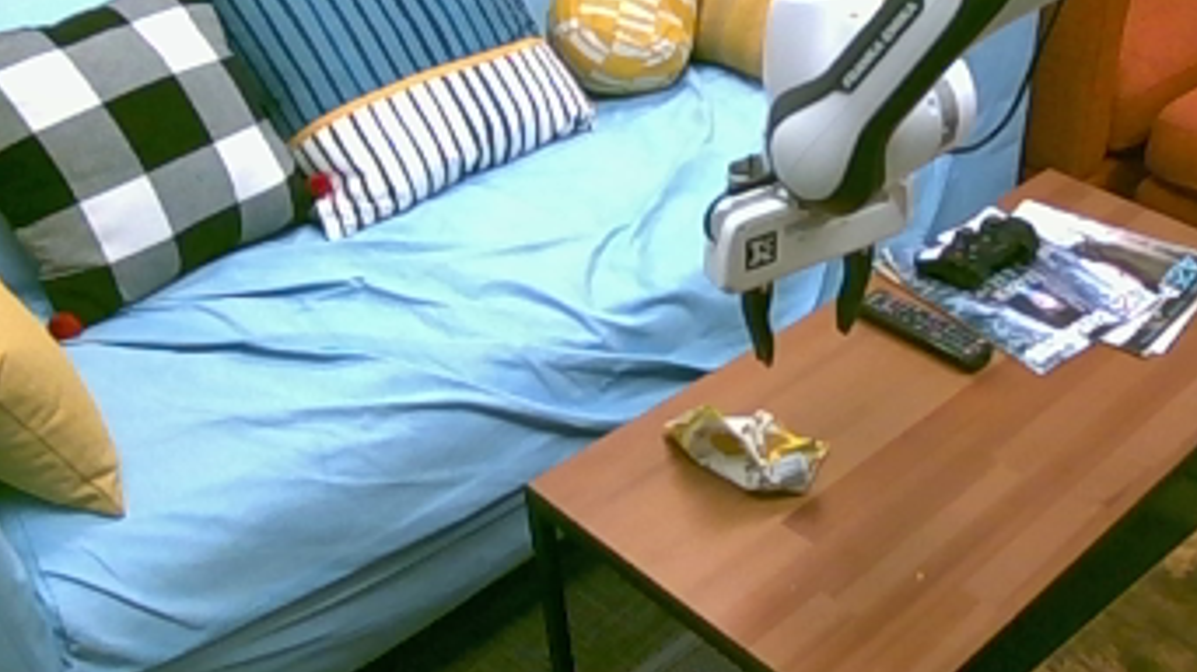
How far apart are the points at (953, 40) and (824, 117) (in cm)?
11.6
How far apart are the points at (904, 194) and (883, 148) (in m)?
0.249
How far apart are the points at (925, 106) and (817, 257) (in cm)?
22.1
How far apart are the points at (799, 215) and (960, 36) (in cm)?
30.5
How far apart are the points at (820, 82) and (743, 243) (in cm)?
21.2
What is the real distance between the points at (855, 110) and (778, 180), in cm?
8.9
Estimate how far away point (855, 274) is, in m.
1.243
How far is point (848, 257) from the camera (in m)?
1.237
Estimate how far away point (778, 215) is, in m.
1.139
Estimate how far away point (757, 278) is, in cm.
116.2
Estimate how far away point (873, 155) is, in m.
0.958
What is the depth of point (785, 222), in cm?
115.2
